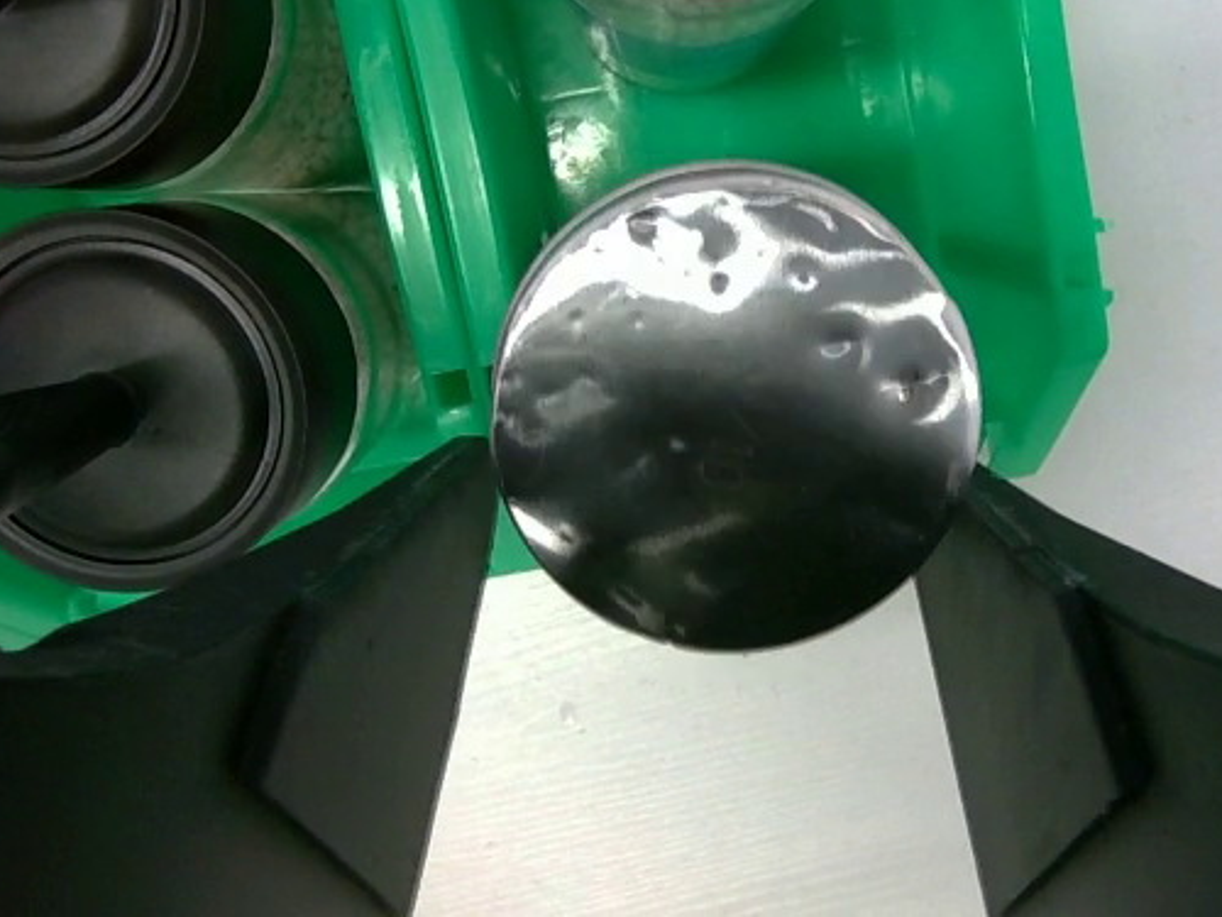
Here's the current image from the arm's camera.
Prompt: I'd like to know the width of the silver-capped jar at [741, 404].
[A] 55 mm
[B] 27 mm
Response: A

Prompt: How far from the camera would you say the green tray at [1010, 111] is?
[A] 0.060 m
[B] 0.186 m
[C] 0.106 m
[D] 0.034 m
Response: B

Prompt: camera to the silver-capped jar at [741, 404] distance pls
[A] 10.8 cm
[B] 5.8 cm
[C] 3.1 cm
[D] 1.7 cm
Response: A

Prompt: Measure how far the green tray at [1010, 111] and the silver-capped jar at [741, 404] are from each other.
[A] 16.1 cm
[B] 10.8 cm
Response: B

